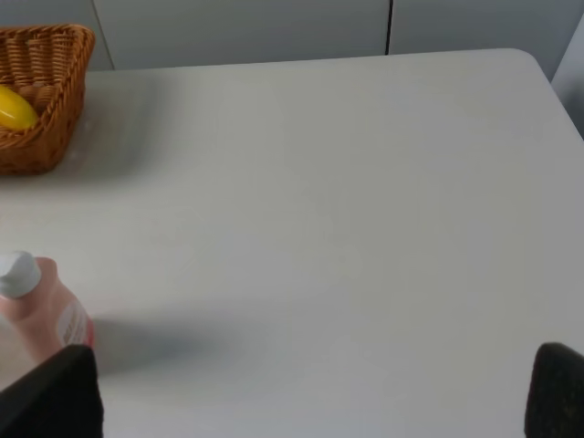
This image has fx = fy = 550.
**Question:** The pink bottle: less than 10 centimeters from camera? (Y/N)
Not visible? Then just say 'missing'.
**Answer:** N

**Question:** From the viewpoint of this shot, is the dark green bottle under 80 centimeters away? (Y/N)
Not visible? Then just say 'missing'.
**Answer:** missing

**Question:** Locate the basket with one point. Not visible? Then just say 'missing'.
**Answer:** (46, 119)

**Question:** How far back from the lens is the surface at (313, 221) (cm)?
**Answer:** 49.2 centimeters

